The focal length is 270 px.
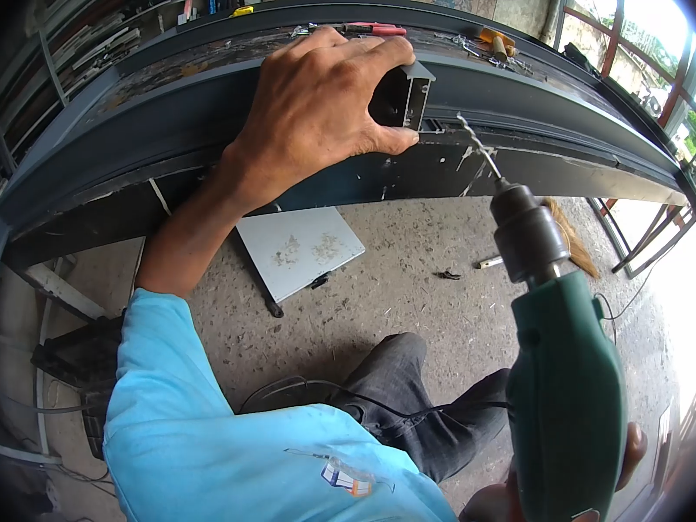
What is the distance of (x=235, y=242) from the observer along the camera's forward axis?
102.3cm

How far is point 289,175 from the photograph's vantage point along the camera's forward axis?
14.9 centimetres

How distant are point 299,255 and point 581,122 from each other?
2.987ft

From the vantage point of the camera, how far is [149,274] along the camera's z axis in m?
0.208

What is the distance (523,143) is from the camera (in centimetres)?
20.4

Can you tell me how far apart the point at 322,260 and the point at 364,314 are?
24.3cm

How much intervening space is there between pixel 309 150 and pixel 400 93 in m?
0.104

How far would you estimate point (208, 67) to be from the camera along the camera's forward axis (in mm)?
290

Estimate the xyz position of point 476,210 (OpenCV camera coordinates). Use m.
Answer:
(0.608, -0.239, 1.147)

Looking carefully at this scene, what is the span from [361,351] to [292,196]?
0.705 meters

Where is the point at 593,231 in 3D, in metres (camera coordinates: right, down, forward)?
(1.570, -0.180, 1.148)

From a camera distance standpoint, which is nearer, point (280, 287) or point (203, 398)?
point (203, 398)

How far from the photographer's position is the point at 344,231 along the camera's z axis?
1.020 m

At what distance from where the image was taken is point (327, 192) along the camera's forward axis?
0.786 ft

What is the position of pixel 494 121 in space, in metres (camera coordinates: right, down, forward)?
(0.142, -0.134, 0.204)

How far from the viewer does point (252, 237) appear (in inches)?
38.31

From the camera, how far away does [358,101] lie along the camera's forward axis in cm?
12.9

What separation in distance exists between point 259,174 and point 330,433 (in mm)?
403

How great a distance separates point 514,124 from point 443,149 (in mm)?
95
